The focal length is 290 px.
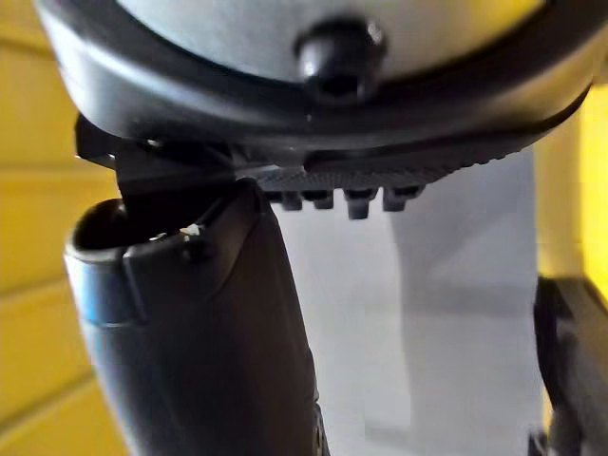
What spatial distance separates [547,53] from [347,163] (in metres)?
0.040

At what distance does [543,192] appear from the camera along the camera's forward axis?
82mm

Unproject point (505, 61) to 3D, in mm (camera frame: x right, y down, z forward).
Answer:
(34, -30, 49)

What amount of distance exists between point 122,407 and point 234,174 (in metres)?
0.059

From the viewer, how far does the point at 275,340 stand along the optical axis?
75 mm

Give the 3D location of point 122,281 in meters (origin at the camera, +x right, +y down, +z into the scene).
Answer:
(-0.034, 0.009, 0.052)

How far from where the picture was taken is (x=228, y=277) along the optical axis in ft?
0.197

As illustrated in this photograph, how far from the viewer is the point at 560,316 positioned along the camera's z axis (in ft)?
0.252

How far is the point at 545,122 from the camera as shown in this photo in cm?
6.2

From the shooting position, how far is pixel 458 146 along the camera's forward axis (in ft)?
0.208

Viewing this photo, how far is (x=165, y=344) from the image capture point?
0.060 m

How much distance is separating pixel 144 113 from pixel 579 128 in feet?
0.341

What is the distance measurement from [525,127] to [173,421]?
0.102m

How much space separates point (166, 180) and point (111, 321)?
32 mm

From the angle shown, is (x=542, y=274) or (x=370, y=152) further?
(x=542, y=274)

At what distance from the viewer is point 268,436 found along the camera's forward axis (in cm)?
7.6

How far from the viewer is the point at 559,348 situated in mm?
79

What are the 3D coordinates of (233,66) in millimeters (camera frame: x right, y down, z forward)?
(-14, -29, 50)

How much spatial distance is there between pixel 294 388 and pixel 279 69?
7.8cm

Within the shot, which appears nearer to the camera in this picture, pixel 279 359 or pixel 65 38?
pixel 65 38
